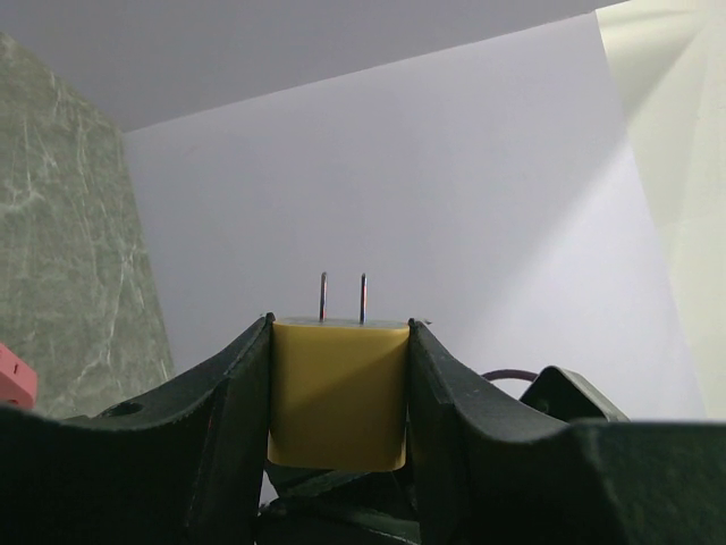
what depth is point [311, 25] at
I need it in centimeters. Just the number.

63.2

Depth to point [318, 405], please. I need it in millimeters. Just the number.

128

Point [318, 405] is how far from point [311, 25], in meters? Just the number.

0.644

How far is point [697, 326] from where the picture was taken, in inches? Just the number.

33.3

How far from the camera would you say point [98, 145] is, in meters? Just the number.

0.638

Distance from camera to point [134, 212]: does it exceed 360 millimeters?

Yes

